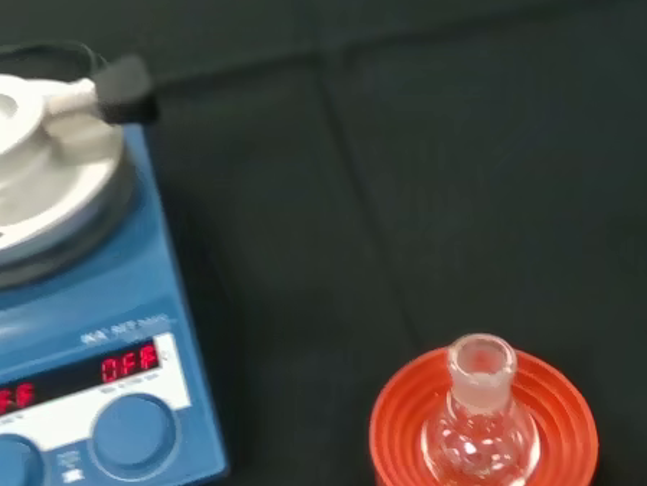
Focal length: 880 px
Seen from the camera, the flask @ (480, 433) lies at a depth of 36 centimeters.
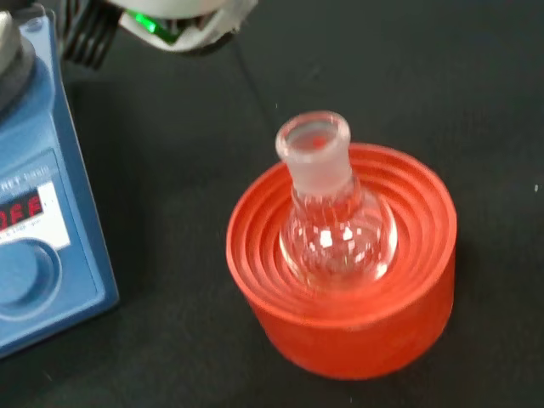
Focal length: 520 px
Seen from the camera, point (23, 106) lies at a depth of 32 centimeters.
